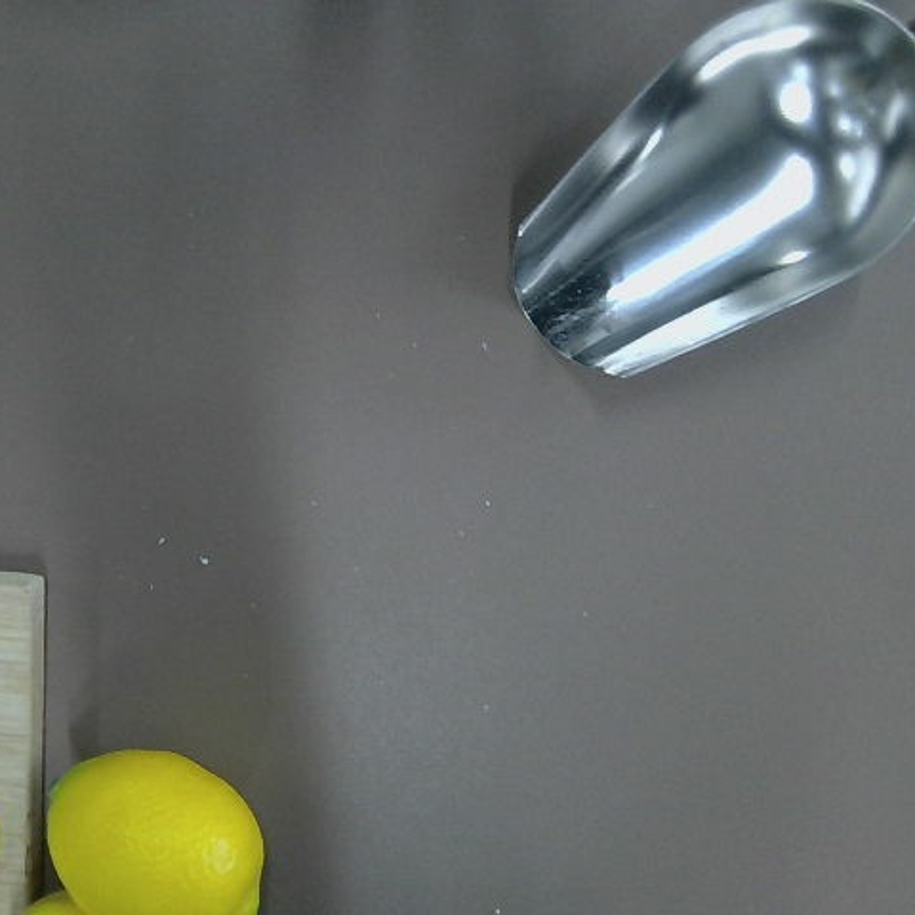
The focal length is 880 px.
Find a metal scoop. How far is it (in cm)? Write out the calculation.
Position in the image: (736, 183)
Endpoints: (662, 73), (853, 276)
Size in pixels = sqrt((853 - 662)^2 + (276 - 73)^2) = 279 px
Physical size: about 9.8 cm
Depth = focal length * physical size / size in pixels = 880 * 9.8 / 279 = 30.9 cm
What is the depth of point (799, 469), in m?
0.351
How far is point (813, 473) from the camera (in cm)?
35.1
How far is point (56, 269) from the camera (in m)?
0.351
